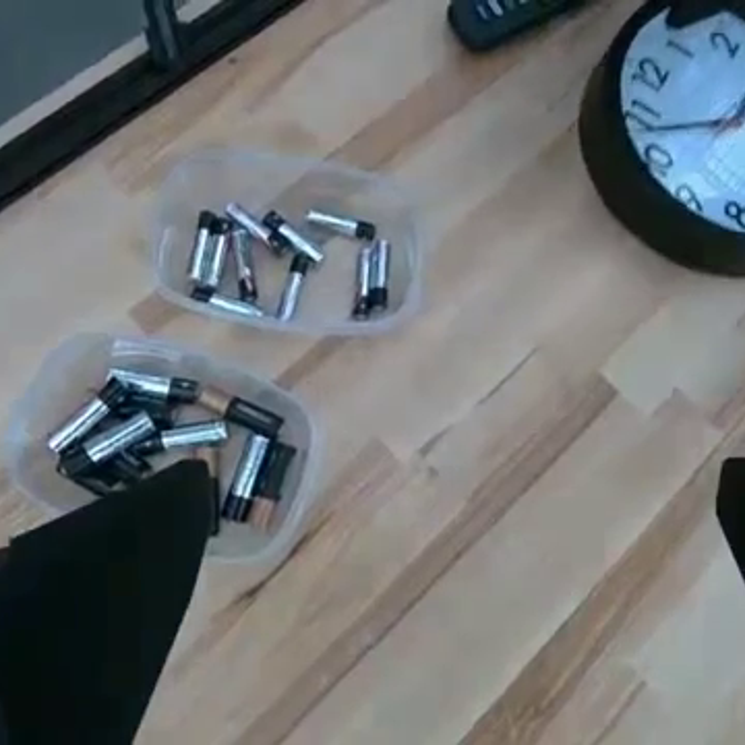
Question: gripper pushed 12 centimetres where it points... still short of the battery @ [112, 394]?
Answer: yes

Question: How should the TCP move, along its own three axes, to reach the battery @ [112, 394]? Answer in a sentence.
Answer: It's 18.4 centimetres left, 8.5 centimetres down and 26.3 centimetres forward in the gripper's frame.

